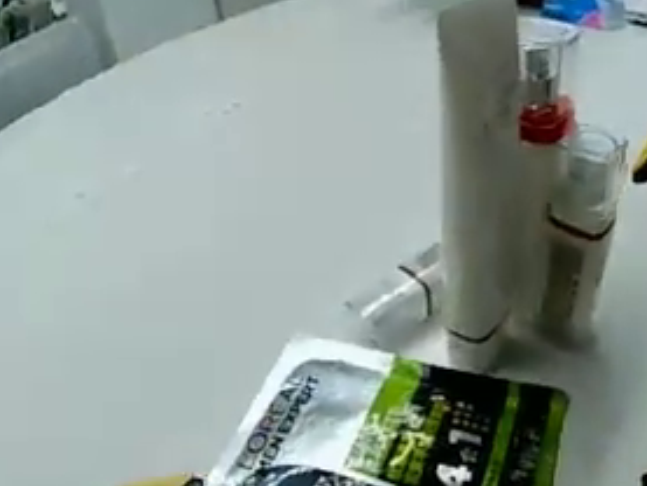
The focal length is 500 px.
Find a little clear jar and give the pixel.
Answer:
[402, 293]

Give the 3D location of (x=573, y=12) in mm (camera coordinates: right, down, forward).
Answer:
(441, -435, 754)

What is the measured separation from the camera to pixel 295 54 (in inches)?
30.38

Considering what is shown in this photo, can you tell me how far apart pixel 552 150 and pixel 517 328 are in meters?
0.114

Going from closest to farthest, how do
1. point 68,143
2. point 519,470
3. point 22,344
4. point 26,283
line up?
1. point 519,470
2. point 22,344
3. point 26,283
4. point 68,143

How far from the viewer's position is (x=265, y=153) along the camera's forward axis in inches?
19.43

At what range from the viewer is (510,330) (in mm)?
265

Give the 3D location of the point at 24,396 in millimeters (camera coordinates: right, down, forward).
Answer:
(-219, 102, 294)

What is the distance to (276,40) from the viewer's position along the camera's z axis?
87.1 cm

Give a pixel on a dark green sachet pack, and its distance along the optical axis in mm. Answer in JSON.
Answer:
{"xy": [407, 459], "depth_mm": 214}

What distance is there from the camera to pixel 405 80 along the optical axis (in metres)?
0.599

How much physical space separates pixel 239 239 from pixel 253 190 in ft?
0.230

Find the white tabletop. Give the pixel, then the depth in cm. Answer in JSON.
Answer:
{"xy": [78, 304], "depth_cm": 36.0}

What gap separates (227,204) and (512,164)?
292 millimetres

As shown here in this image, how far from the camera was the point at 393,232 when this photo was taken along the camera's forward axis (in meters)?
0.358

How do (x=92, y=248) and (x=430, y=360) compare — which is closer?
(x=430, y=360)

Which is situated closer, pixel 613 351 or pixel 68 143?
pixel 613 351

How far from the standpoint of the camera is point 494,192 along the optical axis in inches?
6.96

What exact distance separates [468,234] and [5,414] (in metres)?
0.325

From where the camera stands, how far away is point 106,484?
23.3 cm
